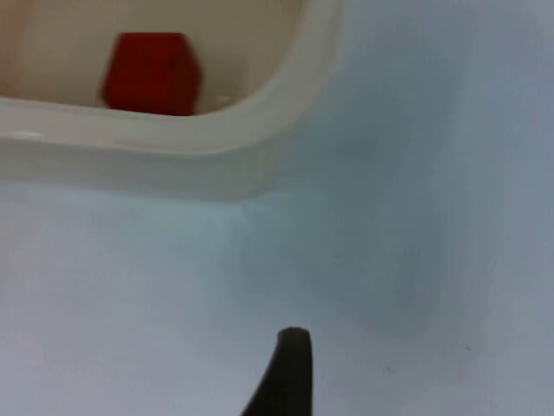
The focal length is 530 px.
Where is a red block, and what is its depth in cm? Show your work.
Position in the image: (153, 73)
Opposite edges: (108, 67), (201, 77)
Size in the image = √((201 - 108)² + (77 - 67)²) = 94 px
Physical size ≈ 7.3 cm
Distance = focal length × physical size / size in the image = 530 × 7.3 / 94 = 41.2 cm
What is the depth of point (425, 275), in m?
0.383
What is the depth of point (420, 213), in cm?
39.6
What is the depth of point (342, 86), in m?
0.427
